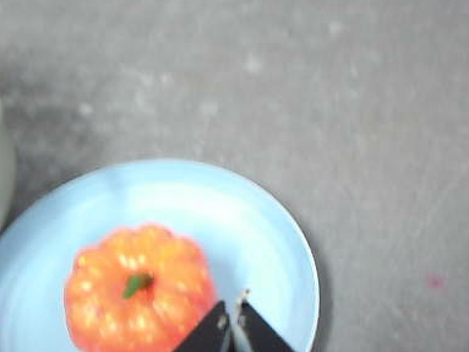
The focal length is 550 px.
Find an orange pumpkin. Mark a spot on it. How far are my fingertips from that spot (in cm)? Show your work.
Where the fingertips would meet: at (232, 314), depth ≈ 13.4 cm
Orange pumpkin: at (140, 290), depth ≈ 27.6 cm
Forward = object depth - fingertip depth = 27.6 - 13.4 = 14.2 cm
Right of the fingertips ≈ -4.6 cm
Down from the fingertips ≈ 1.5 cm
Total distance = sqrt(forward^2 + right^2 + down^2) = sqrt(14.2^2 + (-4.6)^2 + 1.5^2) = 15.0 cm
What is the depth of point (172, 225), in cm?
36.8
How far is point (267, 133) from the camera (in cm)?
42.0
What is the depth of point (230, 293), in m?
0.335
